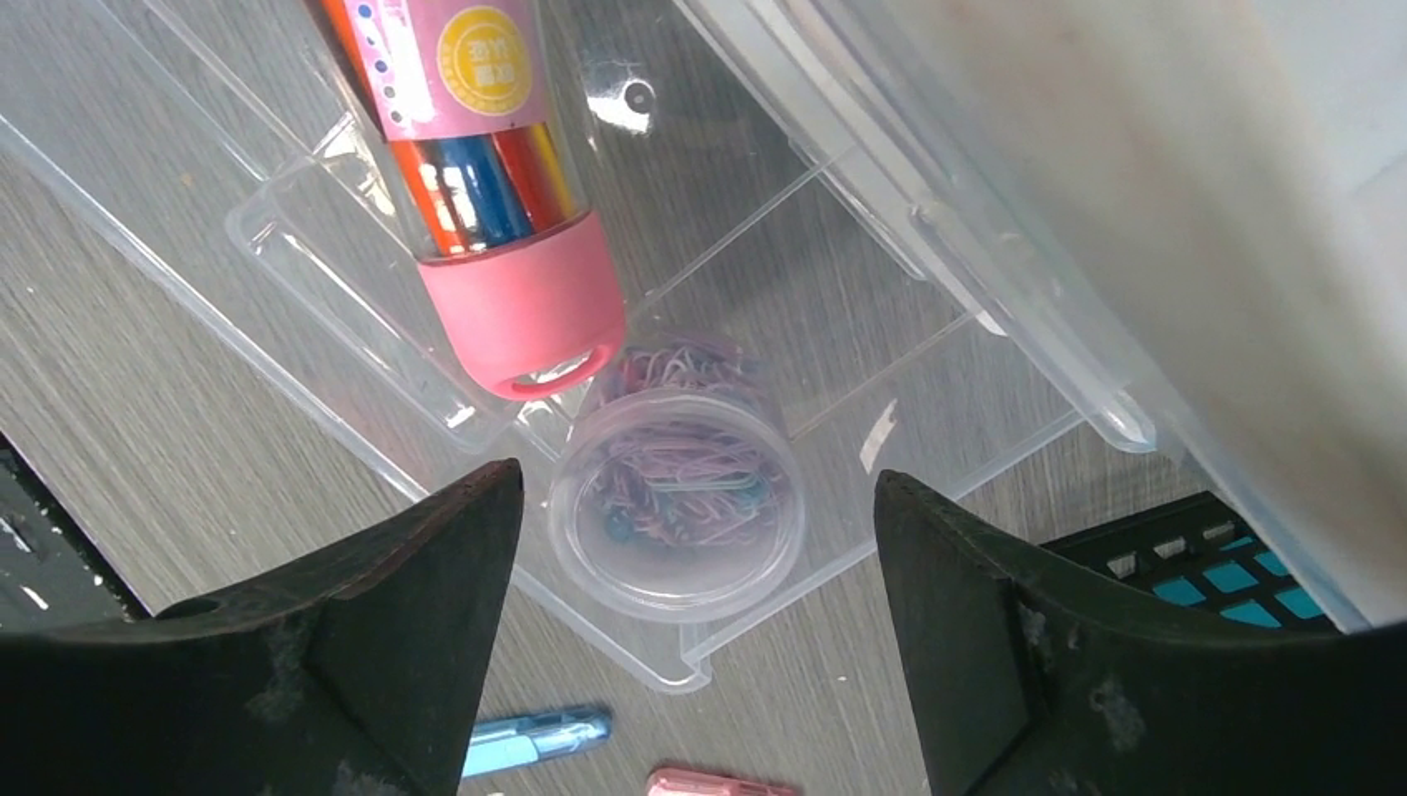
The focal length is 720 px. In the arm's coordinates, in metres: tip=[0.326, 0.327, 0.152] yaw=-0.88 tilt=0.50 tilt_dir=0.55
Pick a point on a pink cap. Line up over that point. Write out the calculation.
Pink cap: at (530, 305)
Spot straight below the gripper: (686, 433)
Gap right in the image: about -0.034 m
Gap up in the image: about 0.032 m
Image right, in the arm's axes = (cos(yaw), sin(yaw)) = (cos(-0.88), sin(-0.88)) = (0.637, -0.771)
Image up, in the arm's axes = (-sin(yaw), cos(yaw)) = (0.771, 0.637)
Move = gap right * image right + gap up * image up = -0.034 * (0.637, -0.771) + 0.032 * (0.771, 0.637) = (0.003, 0.047) m
Goal = tip + move = (0.326, 0.327) + (0.003, 0.047) = (0.329, 0.374) m
Length of the move = sqrt(0.003^2 + 0.047^2) = 0.047 m
Already lined up (within 0.02 m)? 0.047 >= 0.02, so no
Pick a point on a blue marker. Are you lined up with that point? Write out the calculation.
Blue marker: at (530, 738)
Spot straight below the gripper: (686, 433)
Gap right in the image: about -0.071 m
Gap up in the image: about -0.213 m
Image right, in the arm's axes = (cos(yaw), sin(yaw)) = (cos(-0.88), sin(-0.88)) = (0.637, -0.771)
Image up, in the arm's axes = (-sin(yaw), cos(yaw)) = (0.771, 0.637)
Move = gap right * image right + gap up * image up = -0.071 * (0.637, -0.771) + (-0.213) * (0.771, 0.637) = (-0.209, -0.081) m
Goal = tip + move = (0.326, 0.327) + (-0.209, -0.081) = (0.117, 0.246) m
Length of the move = sqrt((-0.209)^2 + (-0.081)^2) = 0.224 m
Lined up (within 0.02 m)? 0.224 >= 0.02, so no
